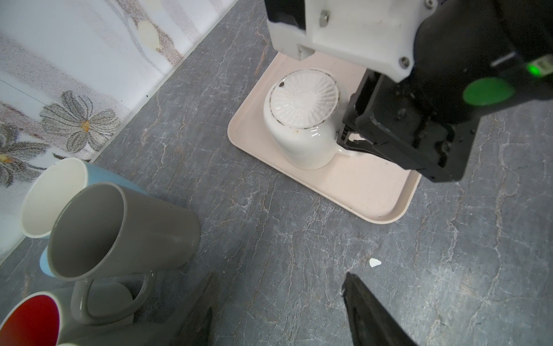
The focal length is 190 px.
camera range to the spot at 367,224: 9.1 inches.
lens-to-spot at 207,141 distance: 12.8 inches.
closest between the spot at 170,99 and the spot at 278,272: The spot at 278,272.
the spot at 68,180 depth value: 9.1 inches.
